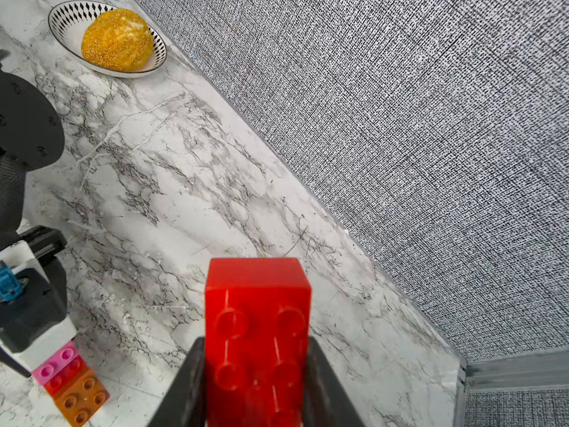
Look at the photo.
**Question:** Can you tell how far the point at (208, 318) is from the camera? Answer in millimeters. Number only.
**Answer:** 77

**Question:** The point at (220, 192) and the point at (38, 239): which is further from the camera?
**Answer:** point at (220, 192)

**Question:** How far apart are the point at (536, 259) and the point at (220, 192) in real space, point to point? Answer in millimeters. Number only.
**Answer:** 538

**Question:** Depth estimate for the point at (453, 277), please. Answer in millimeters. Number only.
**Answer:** 564

